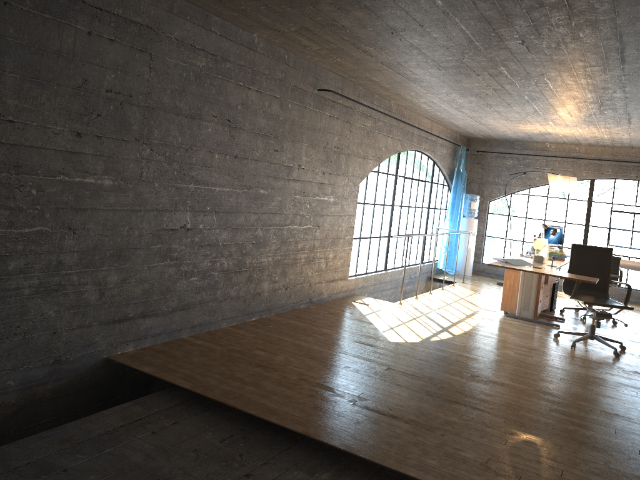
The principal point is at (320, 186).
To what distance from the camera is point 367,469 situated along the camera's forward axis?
2765 millimetres

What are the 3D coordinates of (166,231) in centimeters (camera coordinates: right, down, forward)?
(-113, 33, 405)

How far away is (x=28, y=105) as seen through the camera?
10.0 feet

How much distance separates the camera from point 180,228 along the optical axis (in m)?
4.17

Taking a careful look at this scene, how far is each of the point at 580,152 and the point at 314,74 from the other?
236 inches

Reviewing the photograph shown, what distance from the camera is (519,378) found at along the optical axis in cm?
428

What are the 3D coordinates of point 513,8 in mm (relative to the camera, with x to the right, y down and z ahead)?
(1177, -1083, 3356)

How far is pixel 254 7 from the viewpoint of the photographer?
393 centimetres

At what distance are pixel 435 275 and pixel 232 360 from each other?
6.18 metres

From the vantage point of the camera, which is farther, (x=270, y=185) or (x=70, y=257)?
(x=270, y=185)

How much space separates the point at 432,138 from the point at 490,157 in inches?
78.3

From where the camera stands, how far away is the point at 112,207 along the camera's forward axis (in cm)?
362

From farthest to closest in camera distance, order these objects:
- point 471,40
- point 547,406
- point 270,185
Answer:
point 270,185 > point 471,40 > point 547,406

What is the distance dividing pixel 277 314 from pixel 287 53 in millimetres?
2513

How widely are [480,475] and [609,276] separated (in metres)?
3.92

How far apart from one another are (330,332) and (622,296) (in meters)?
6.34

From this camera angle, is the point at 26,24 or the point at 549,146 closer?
the point at 26,24

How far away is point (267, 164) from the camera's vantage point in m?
5.04

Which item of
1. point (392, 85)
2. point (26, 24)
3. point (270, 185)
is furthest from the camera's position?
point (392, 85)

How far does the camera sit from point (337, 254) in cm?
640

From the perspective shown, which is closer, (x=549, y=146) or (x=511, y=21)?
(x=511, y=21)

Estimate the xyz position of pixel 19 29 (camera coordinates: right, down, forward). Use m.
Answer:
(-1.62, -0.85, 2.97)

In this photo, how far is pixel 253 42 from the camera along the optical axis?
4.68 meters
